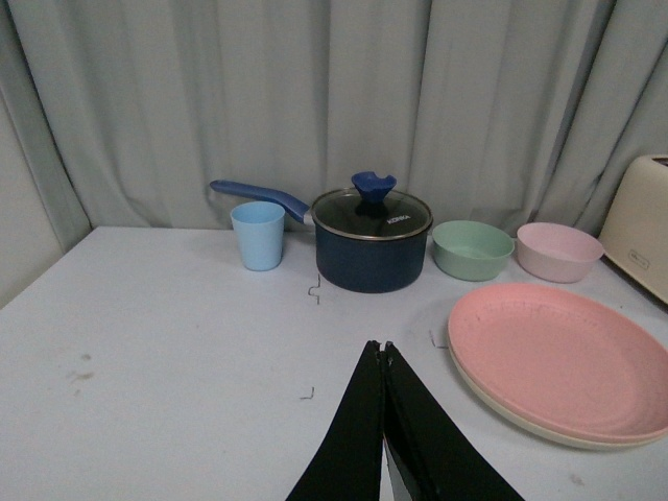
Query: Tell me how far into the scene the pink plate at (x=563, y=358) sits, measured from the camera. [mm] Roughly is fine. Just the number.
Result: 458
Query: What's the distance to the point at (x=326, y=138) from the camera position? [mm] Roughly is fine. Just the number.
Result: 610
Query: How far is the pink plate at (x=563, y=358) to the point at (x=540, y=188)? [mm] Roughly is fine. Just the number.
Result: 307
Query: Where along the depth axis is the point at (x=263, y=321), counting from the camera? [mm] Roughly is fine. Just the number.
Result: 516
Query: Find the real distance, not the image one, between the point at (x=326, y=138) and the point at (x=379, y=168). [mm] Roughly is fine. Just the number.
Result: 93
Query: From where the camera stands, is the point at (x=540, y=188) or the point at (x=600, y=386) closer?
Result: point at (x=600, y=386)
Query: How far off is the point at (x=379, y=168) from whoever took this picture? [mm] Roughly is fine. Just the number.
Result: 636
